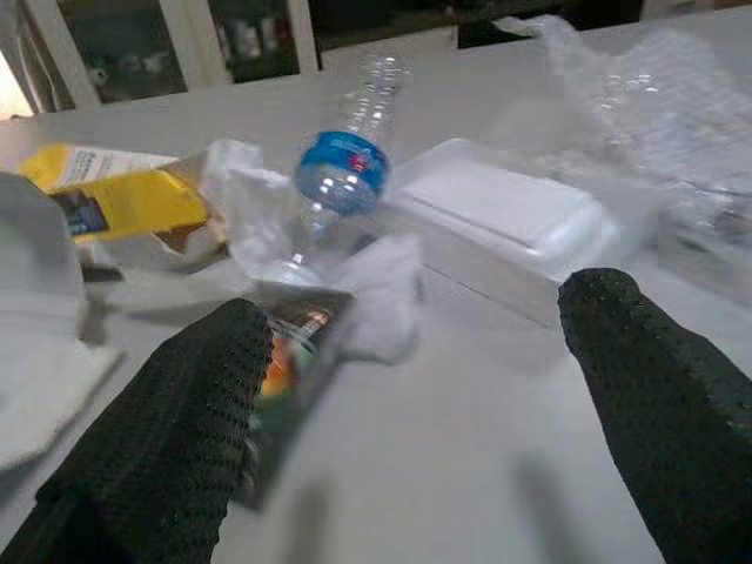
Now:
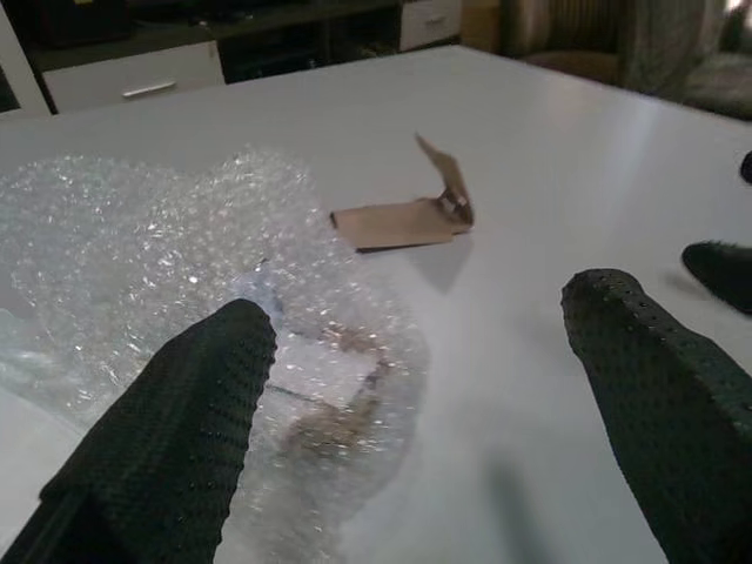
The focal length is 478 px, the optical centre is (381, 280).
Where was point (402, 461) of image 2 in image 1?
out of view
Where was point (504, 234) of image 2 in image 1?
out of view
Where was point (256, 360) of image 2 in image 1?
on the gripper
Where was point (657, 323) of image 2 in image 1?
on the gripper
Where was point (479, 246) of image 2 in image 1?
out of view
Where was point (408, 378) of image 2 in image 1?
out of view
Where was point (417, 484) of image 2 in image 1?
out of view
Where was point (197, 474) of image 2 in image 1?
on the gripper
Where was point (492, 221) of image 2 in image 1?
out of view
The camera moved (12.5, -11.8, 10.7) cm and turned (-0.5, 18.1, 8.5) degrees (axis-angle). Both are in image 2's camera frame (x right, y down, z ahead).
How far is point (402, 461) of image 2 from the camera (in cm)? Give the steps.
In image 1: out of view, so can't triangulate
Depth by eye ≈ 19.8 cm
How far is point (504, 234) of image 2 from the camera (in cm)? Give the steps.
In image 1: out of view, so can't triangulate
Depth by eye ≈ 33.8 cm
